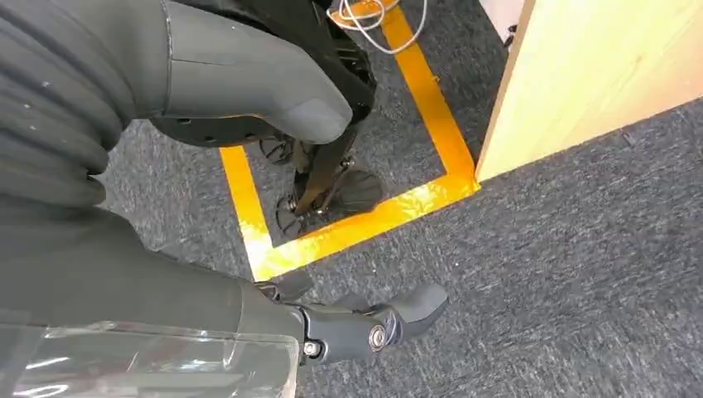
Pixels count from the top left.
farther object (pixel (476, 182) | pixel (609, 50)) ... Pixel (476, 182).
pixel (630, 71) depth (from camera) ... 502 mm.
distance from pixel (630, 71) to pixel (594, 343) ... 464 mm.
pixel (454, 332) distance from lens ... 687 mm.
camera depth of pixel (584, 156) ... 737 mm.
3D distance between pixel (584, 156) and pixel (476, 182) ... 224 mm.
